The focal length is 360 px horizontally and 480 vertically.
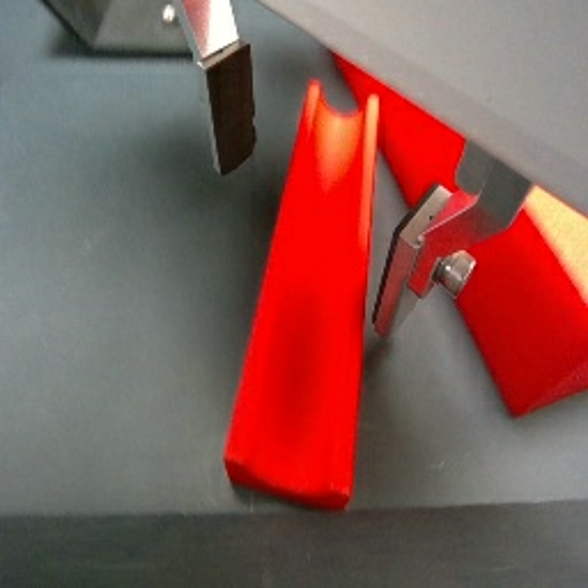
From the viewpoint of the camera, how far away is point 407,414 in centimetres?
13.6

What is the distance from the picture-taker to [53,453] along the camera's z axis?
12.3 cm

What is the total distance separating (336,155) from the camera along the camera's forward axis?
177mm

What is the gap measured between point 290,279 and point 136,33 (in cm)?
18.4

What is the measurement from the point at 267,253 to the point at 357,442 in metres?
0.074

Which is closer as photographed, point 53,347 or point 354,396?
point 354,396

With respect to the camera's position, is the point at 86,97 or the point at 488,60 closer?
the point at 488,60

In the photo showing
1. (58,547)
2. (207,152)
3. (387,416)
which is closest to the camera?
(58,547)

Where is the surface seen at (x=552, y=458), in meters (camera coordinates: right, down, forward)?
(0.098, 0.046, 0.132)

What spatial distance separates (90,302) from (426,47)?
0.470 feet

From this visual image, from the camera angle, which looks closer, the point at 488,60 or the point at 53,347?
the point at 488,60

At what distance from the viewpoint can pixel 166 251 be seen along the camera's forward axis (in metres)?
0.164

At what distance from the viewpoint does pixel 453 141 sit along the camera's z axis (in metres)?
0.151

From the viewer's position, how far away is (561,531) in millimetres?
118

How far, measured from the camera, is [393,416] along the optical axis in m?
0.136

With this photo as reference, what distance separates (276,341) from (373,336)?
46 mm

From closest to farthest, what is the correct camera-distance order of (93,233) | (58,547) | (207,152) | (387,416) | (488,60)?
(488,60), (58,547), (387,416), (93,233), (207,152)

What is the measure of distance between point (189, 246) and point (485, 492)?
0.140 m

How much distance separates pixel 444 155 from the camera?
6.21 inches

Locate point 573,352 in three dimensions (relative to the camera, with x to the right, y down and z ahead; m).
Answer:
(0.091, 0.014, 0.113)

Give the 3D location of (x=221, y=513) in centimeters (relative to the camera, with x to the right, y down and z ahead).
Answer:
(-2.2, 5.5, 11.8)

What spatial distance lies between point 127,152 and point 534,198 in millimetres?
187

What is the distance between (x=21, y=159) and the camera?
0.186m
